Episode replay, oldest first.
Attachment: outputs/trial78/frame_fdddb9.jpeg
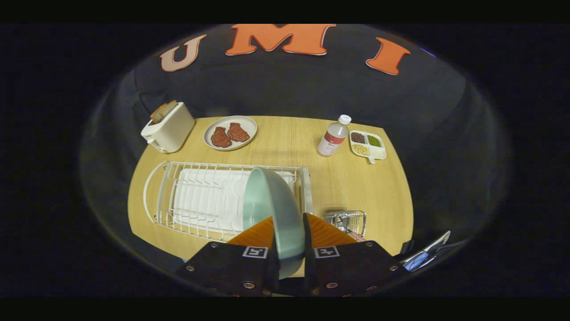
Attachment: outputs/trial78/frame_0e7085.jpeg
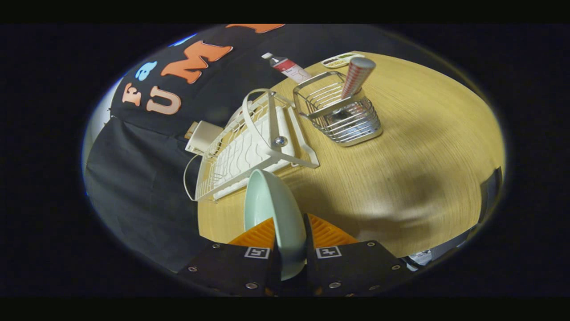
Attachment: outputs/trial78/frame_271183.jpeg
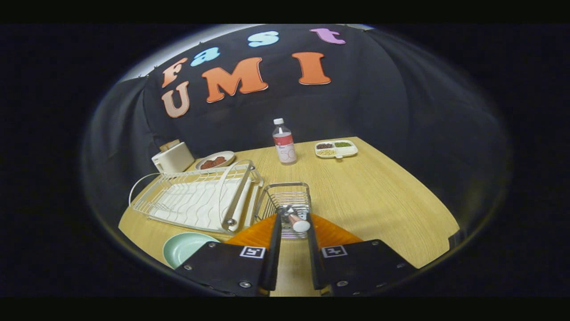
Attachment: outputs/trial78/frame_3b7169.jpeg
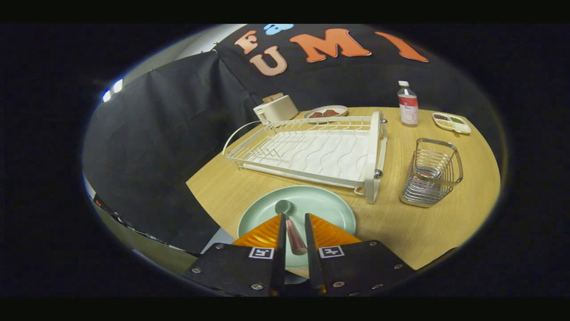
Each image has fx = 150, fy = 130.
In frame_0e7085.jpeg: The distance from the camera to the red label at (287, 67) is 33 centimeters.
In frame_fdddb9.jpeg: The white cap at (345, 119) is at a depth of 33 centimeters.
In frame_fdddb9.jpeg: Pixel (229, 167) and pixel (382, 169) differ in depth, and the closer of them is pixel (229, 167).
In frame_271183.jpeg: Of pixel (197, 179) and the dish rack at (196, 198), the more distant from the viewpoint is pixel (197, 179).
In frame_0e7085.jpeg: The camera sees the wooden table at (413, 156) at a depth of 14 centimeters.
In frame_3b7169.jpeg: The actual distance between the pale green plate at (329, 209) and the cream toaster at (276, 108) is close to 55 centimeters.
